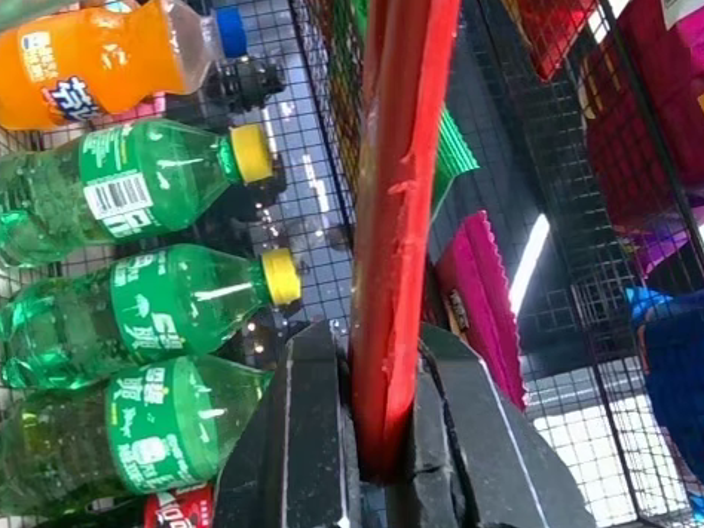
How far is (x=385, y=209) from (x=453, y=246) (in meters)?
0.135

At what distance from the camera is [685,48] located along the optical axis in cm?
25.6

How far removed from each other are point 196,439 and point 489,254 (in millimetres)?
157

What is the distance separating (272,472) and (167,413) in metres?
0.212

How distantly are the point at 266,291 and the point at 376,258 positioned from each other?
0.840 ft

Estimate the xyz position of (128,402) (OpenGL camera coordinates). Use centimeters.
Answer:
(-10.2, -6.4, -25.8)

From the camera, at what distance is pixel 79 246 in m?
0.300

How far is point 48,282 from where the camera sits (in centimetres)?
30.2

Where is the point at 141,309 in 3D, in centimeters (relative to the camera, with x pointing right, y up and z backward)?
(-10.5, -2.3, -28.6)

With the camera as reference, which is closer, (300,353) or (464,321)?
(300,353)

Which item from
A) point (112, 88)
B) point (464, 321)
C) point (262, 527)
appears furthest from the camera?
point (112, 88)

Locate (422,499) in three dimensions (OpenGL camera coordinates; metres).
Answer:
(0.008, -0.025, -0.063)

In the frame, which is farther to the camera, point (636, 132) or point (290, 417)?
point (636, 132)

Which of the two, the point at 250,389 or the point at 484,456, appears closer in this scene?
the point at 484,456

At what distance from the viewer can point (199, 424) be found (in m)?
0.259

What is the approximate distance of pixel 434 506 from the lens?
0.204ft

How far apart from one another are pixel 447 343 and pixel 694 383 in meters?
0.276

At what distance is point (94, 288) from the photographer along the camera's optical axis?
292 millimetres

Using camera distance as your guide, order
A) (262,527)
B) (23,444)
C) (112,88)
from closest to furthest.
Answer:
(262,527) → (23,444) → (112,88)

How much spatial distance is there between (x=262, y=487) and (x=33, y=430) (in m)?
0.247

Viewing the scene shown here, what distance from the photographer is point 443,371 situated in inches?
3.02

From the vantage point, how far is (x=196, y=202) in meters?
0.310

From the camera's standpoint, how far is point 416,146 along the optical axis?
0.196 ft
